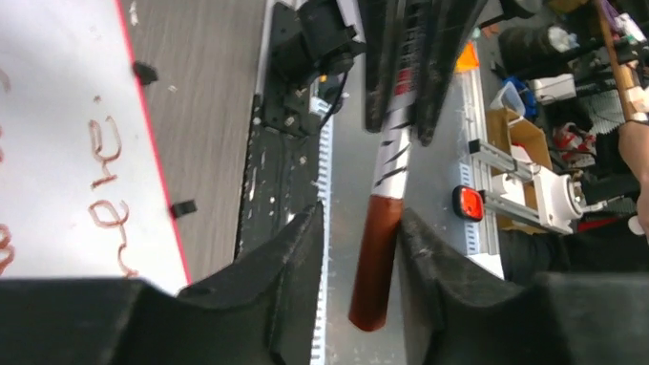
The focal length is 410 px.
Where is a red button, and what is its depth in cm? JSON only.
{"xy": [467, 203], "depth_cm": 78.8}
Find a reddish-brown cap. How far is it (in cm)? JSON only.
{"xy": [377, 264], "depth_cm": 12.8}
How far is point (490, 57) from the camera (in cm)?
334.8
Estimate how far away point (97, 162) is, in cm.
29.1
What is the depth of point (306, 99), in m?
0.584
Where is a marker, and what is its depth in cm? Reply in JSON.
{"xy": [391, 173], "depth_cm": 12.8}
